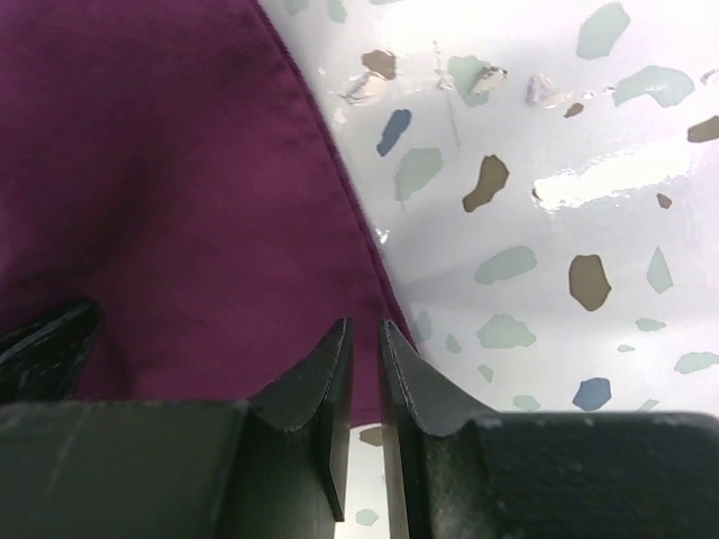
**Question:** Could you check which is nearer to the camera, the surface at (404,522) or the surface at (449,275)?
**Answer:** The surface at (404,522).

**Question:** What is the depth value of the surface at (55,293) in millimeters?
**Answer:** Depth: 162 mm.

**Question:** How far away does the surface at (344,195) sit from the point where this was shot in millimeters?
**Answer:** That's 151 mm.

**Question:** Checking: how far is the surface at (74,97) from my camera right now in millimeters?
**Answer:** It's roughly 135 mm from the lens.

